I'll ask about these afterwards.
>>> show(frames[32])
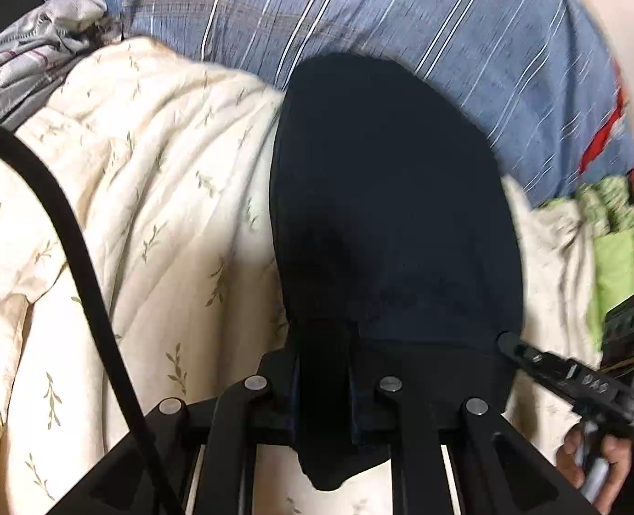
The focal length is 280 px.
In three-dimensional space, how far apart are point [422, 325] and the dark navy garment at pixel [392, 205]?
7.2 centimeters

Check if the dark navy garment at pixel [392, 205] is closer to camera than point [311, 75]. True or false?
True

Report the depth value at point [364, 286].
14.0 centimeters

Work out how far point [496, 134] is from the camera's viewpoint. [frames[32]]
35.1 centimeters

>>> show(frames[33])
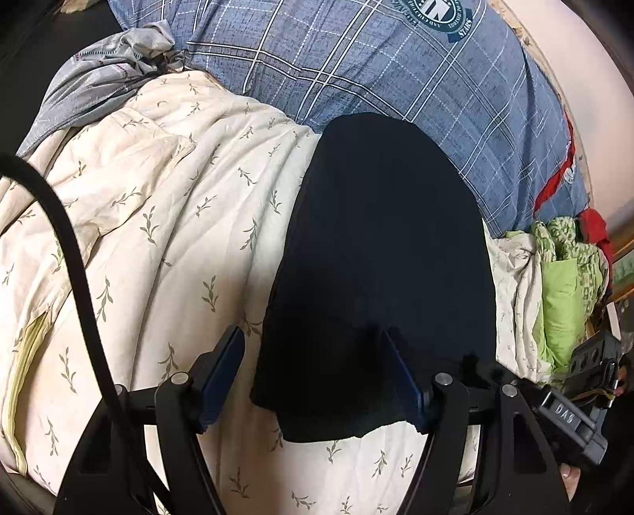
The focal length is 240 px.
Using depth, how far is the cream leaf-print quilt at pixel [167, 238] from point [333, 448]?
20.4 centimeters

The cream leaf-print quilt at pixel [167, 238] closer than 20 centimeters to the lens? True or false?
True

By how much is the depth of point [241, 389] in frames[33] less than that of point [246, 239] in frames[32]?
3.6 centimeters

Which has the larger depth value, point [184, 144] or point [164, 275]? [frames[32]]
Point [184, 144]

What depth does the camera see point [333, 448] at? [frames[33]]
15.8 centimeters

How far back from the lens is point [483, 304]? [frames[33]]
21.6 centimeters

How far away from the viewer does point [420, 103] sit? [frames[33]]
29.3 centimeters

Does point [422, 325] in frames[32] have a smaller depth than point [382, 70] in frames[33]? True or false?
True

